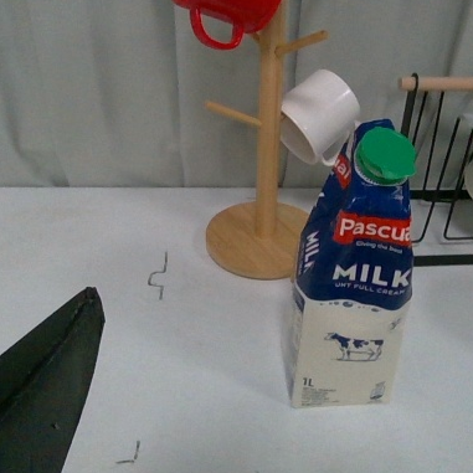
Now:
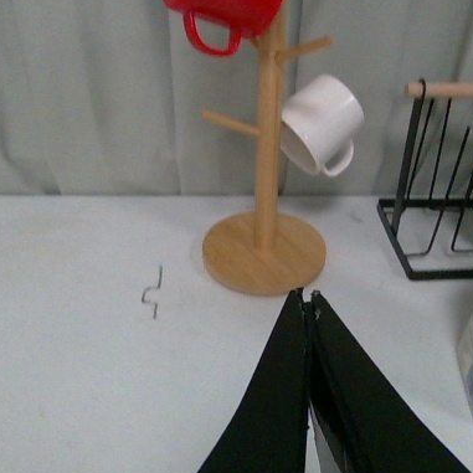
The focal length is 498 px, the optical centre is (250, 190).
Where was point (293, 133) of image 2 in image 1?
[293, 124]
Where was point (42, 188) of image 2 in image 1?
[52, 179]
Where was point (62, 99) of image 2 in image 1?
[72, 93]
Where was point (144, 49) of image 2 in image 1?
[151, 44]
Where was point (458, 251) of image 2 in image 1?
[451, 238]
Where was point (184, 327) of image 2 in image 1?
[189, 307]
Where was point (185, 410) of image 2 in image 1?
[190, 382]
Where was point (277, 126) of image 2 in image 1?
[277, 117]
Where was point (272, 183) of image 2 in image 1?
[272, 172]
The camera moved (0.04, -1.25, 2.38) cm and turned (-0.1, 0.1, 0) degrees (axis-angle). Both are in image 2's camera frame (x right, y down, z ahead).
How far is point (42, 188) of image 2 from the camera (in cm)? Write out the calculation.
Match in image 1: (52, 179)
Lens distortion: small
Without the rotation = (52, 179) rotated by (0.1, -0.1, 0) degrees = (51, 178)
Disparity in y = 178 - 188 = -10 px
Pixels from centre = 178 - 190 = -12 px
Depth = (focal length × move down - pixels from centre × move ahead) / disparity = (498 × (-1.25) - (-12) × 2.38) / (-10) = (-622.5 - (-28.56)) / (-10) = -593.94 / (-10) = 59.4 cm
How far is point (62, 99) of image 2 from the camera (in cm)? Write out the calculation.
Match in image 1: (72, 93)
Lens distortion: small
Without the rotation = (72, 93) rotated by (0.1, -0.1, 0) degrees = (71, 92)
Disparity in x = 71 - 62 = 9 px, too small to triangulate
Depth ≈ 51.0 cm
